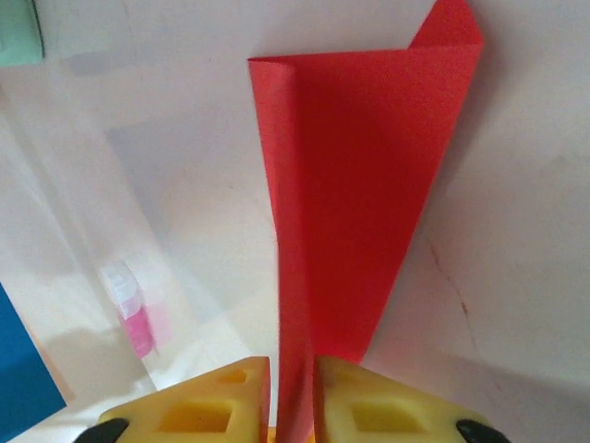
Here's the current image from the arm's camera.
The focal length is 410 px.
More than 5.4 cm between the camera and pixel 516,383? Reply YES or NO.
YES

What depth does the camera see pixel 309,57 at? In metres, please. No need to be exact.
about 0.10 m

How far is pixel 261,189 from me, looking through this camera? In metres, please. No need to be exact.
about 0.16 m

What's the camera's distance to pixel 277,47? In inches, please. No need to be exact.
about 5 in

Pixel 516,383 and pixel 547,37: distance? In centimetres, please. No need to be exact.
about 8 cm

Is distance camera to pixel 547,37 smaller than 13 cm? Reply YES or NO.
YES

